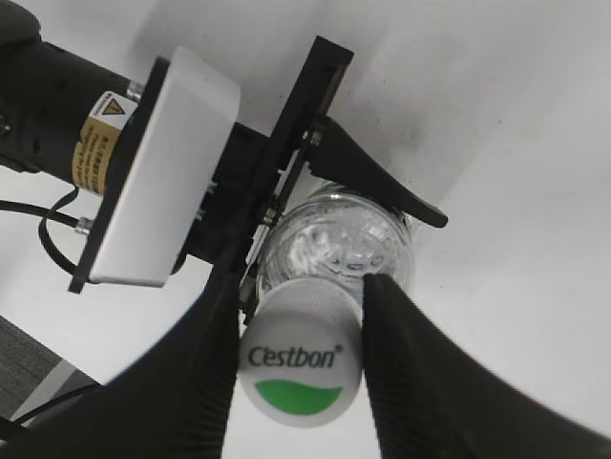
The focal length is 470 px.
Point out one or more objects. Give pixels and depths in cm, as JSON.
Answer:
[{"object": "cap", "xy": [297, 368], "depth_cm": 11.0}]

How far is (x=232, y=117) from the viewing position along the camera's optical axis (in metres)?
0.135

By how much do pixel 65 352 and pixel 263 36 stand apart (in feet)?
0.876

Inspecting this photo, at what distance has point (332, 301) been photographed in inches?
4.49

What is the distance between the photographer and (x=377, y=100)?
0.870ft

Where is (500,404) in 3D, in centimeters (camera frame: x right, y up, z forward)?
(2.7, -2.7, 6.7)

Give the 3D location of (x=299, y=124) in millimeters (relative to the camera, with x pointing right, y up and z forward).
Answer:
(-4, 38, 204)

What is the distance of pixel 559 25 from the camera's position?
0.237m

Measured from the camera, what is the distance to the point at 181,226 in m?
0.140

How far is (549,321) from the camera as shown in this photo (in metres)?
0.266

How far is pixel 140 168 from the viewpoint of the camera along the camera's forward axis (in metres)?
0.132

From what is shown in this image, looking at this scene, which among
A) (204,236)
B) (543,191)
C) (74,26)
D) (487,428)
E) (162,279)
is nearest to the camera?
(487,428)

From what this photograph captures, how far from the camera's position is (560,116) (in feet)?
0.805

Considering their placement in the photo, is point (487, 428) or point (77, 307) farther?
point (77, 307)

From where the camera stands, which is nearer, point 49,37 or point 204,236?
point 204,236

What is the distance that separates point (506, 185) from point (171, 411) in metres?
0.235

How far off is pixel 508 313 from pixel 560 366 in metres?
0.042

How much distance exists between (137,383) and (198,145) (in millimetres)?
76
